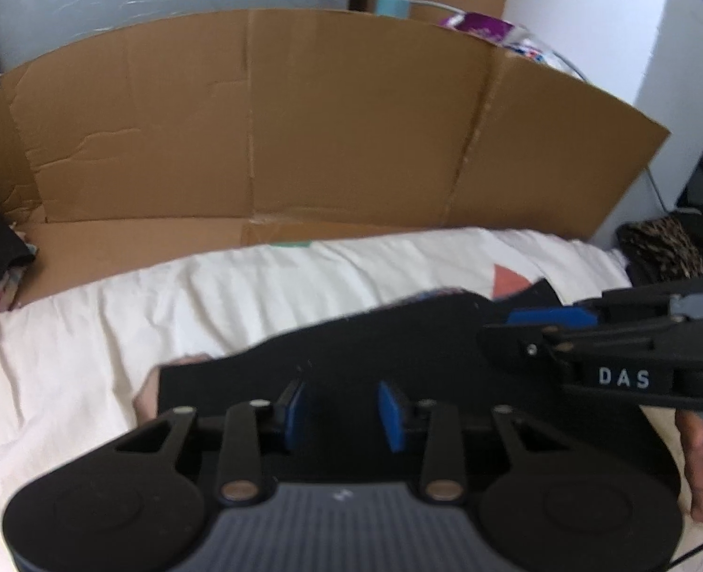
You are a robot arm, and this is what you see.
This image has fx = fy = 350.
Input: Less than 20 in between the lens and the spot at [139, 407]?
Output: Yes
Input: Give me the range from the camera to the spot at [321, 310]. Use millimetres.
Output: The camera is 274 mm from the spot at [321, 310].
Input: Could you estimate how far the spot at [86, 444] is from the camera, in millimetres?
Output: The depth is 170 mm.
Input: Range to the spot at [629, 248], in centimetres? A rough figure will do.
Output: I'd say 33 cm.
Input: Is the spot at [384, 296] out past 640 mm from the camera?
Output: No
